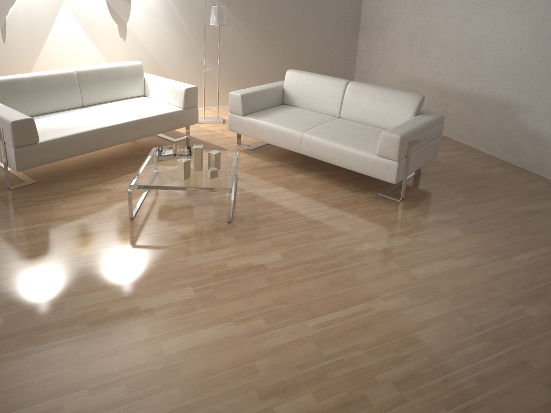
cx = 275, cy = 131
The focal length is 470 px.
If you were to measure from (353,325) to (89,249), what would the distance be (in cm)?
163

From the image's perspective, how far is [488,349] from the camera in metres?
2.26

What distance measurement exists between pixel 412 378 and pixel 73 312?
1.65 metres

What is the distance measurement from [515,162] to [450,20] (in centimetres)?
168

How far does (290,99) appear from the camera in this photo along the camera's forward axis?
4.80 m

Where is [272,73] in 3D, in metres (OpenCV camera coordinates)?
(-0.05, -0.77, 6.25)

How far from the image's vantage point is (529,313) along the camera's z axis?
2522 millimetres

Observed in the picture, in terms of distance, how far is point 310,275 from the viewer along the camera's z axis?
2.74 m

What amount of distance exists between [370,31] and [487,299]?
14.7 feet

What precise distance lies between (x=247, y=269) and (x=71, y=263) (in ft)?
3.35

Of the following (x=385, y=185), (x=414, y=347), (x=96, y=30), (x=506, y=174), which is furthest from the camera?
(x=96, y=30)

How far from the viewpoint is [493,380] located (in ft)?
6.82

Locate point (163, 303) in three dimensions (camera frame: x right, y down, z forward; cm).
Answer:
(-58, 89, 245)

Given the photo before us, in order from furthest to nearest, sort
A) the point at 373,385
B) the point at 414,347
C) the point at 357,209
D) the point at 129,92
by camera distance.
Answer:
the point at 129,92 → the point at 357,209 → the point at 414,347 → the point at 373,385

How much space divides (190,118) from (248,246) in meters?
1.97

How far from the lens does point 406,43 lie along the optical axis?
5835mm

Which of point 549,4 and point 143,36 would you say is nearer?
point 549,4

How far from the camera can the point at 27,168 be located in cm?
349

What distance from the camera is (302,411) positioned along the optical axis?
188 centimetres

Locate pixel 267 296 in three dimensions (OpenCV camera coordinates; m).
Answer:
(-0.04, 0.89, 2.55)

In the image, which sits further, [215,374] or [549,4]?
[549,4]

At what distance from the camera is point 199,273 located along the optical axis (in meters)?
2.70

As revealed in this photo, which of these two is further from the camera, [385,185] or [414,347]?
[385,185]
